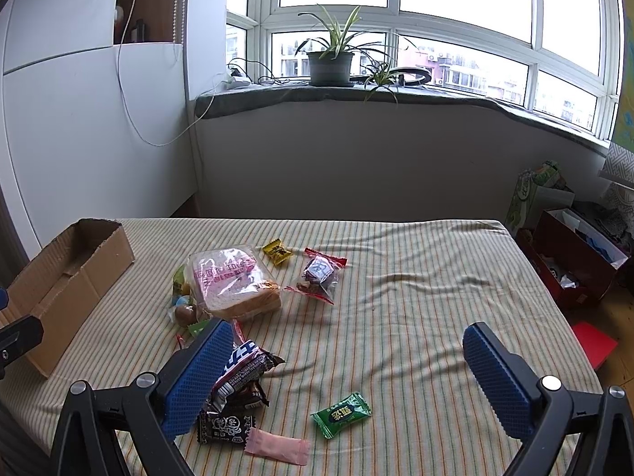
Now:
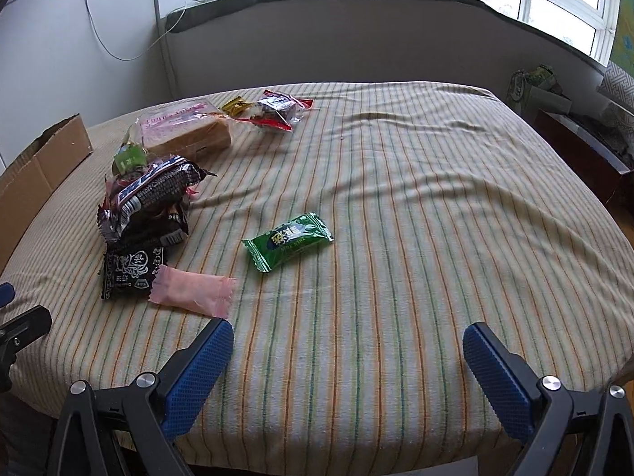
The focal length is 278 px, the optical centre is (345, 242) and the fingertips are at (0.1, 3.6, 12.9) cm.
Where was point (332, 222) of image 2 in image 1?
[370, 400]
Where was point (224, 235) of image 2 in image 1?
[294, 405]
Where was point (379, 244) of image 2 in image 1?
[401, 417]
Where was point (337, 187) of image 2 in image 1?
[373, 368]
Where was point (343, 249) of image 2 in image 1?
[378, 421]
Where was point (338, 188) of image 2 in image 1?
[373, 369]
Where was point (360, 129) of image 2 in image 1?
[387, 297]
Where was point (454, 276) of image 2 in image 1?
[448, 435]
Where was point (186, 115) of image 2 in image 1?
[240, 278]
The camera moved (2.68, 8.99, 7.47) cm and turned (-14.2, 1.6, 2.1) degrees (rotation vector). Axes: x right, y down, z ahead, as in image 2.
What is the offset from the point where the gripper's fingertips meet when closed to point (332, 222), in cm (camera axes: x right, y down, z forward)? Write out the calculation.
Same point in image 1: (370, 400)
Lens distortion: too large to triangulate
Estimated depth ≈ 16.3 cm
Right of the camera = (x − centre x) × depth / focal length = (332 − 345) × 16.3 / 278 = -0.8 cm
Down from the camera = (y − centre y) × depth / focal length = (222 − 242) × 16.3 / 278 = -1.2 cm
Offset = (right, down, depth) − fingertips = (-0.8, -1.2, 16.3) − (0.1, 3.6, 12.9) = (-0.9, -4.8, 3.4) cm
Between the fingers? no
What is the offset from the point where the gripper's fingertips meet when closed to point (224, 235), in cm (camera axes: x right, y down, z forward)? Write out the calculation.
Same point in image 1: (294, 405)
Lens distortion: too large to triangulate
Estimated depth ≈ 15.5 cm
Right of the camera ≈ -7.2 cm
Down from the camera ≈ -0.5 cm
Offset = (right, down, depth) − fingertips = (-7.2, -0.5, 15.5) − (0.1, 3.6, 12.9) = (-7.3, -4.1, 2.6) cm
Between the fingers? no
